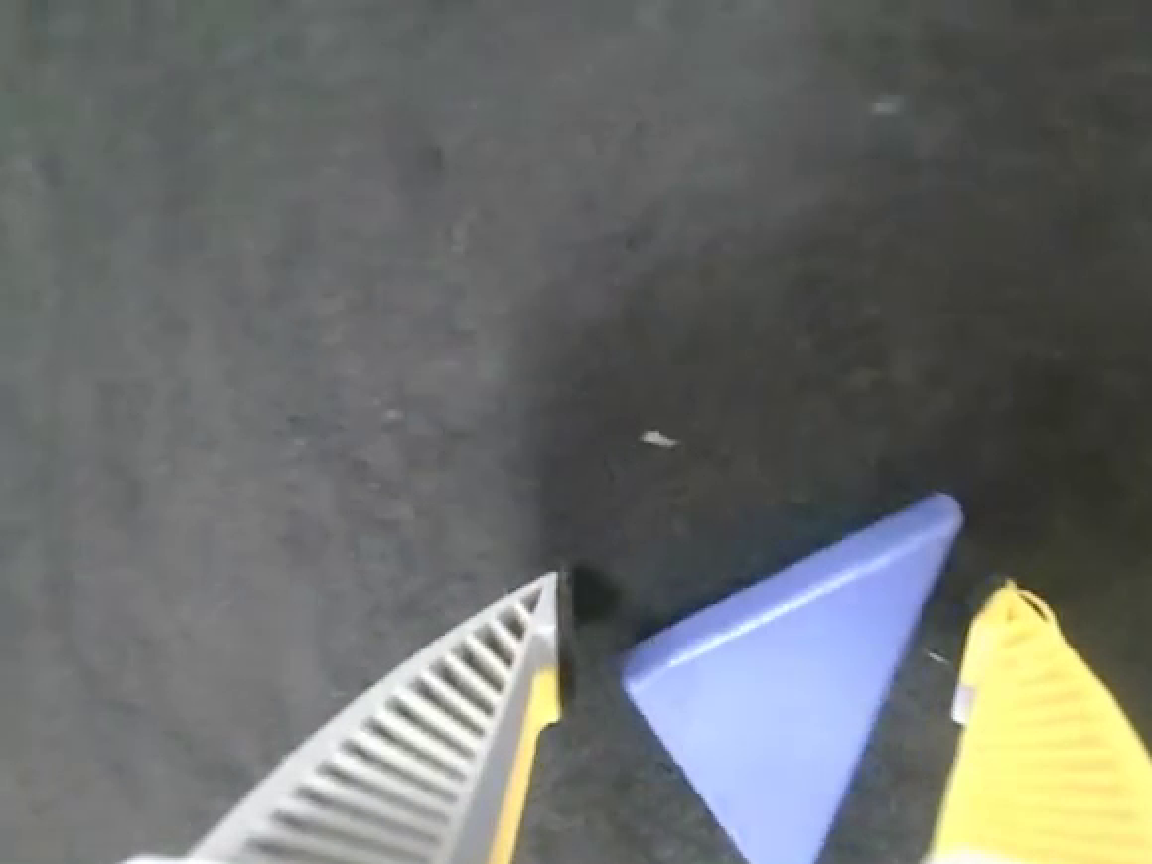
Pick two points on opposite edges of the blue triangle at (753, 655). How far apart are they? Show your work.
Actual span ≈ 2.9 cm
Edge pixels: (678, 623), (879, 709)
Span in pixels = √((879 - 678)² + (709 - 623)²) = 219 px
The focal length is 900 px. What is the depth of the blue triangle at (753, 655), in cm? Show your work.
Depth = focal length × actual span / span in pixels = 900 × 2.9 / 219 = 11.9 cm
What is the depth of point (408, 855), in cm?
8.0
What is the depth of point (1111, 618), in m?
0.119
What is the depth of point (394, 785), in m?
0.089
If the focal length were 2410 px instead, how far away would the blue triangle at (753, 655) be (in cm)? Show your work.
Depth = focal length × actual span / span in pixels = 2410 × 2.9 / 219 = 31.9 cm
